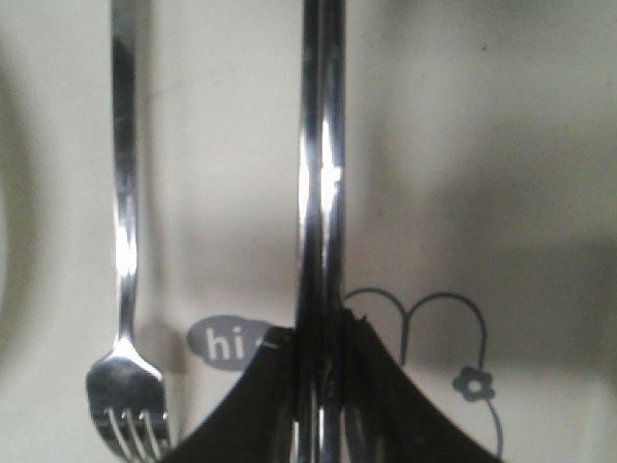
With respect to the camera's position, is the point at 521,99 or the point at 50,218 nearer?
the point at 521,99

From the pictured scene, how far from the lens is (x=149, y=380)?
14.7 cm

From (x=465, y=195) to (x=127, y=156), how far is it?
9.6 cm

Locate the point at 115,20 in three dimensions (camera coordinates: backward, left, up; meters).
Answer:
(-0.141, 0.053, 0.058)

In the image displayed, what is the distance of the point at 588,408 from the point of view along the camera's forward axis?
0.148 metres

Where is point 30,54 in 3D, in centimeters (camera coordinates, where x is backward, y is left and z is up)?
(-14.5, 7.9, 5.0)

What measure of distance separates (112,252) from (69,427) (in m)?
0.062

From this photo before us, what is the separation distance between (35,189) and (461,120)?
12.4cm

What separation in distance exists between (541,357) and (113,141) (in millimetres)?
138

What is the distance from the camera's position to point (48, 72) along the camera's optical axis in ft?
0.478

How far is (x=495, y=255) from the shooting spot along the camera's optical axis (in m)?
0.143

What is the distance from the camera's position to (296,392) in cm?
10.5

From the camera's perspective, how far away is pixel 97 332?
0.527ft

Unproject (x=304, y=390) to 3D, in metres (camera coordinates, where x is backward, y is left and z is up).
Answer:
(-0.118, 0.001, -0.037)

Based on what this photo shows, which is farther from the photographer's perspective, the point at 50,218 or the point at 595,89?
the point at 50,218

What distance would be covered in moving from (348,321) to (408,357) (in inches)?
1.74

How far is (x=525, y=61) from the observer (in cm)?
13.2

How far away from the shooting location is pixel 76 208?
15.3 cm

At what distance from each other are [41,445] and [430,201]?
149 millimetres

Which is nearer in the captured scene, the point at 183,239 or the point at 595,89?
the point at 595,89

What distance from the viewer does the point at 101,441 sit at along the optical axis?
0.169m
